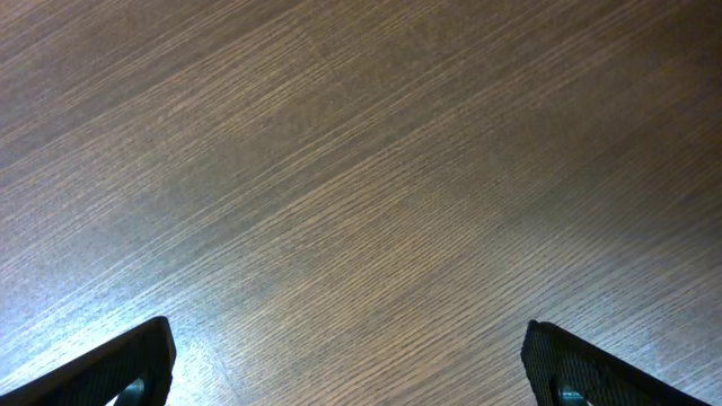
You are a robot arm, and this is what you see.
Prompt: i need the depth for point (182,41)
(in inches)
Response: The depth is 10 in.

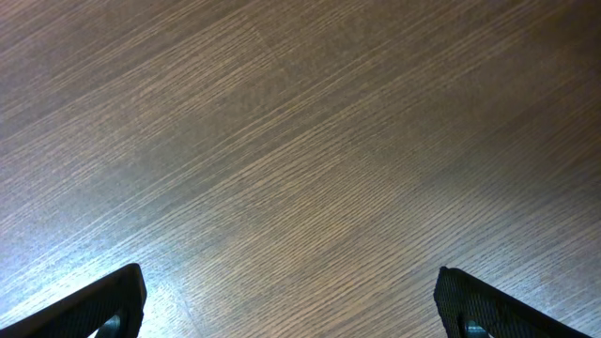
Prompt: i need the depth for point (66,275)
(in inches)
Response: The depth is 10 in.

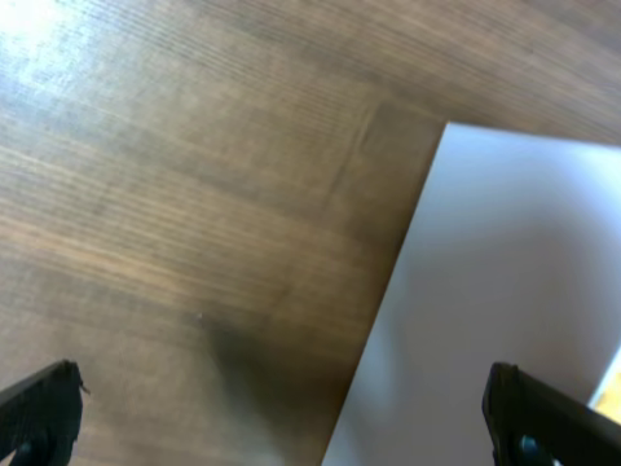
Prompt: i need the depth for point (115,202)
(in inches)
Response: The depth is 6 in.

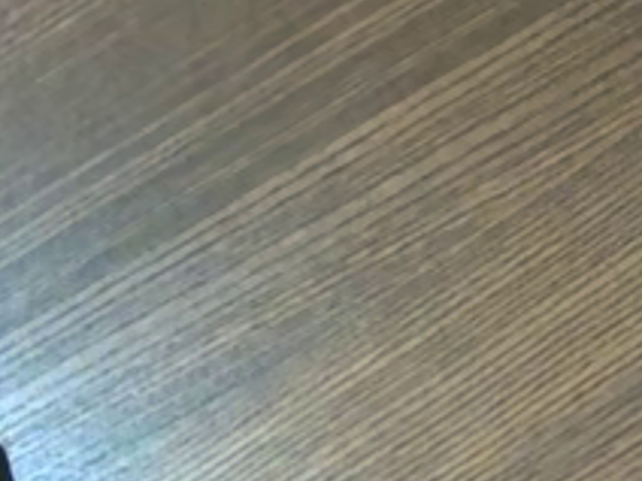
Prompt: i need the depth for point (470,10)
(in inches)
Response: The depth is 9 in.

